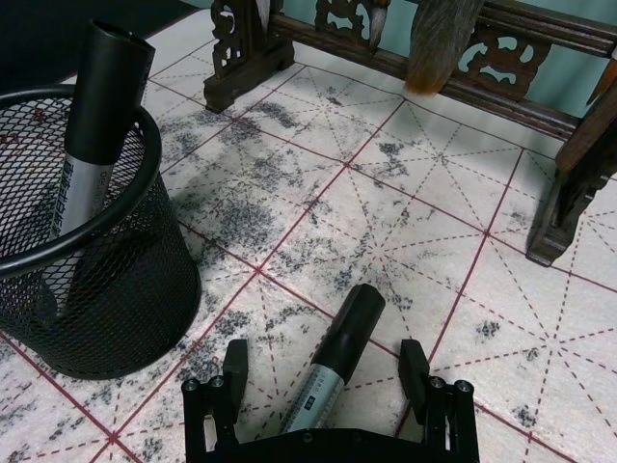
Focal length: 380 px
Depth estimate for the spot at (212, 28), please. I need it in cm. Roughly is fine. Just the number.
38

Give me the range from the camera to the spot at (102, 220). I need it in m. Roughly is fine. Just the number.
0.11

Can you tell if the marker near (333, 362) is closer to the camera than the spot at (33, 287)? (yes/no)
no

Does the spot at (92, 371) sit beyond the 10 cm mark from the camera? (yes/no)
yes

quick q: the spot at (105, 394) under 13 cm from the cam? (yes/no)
no

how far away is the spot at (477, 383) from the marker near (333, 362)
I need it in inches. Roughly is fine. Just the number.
3

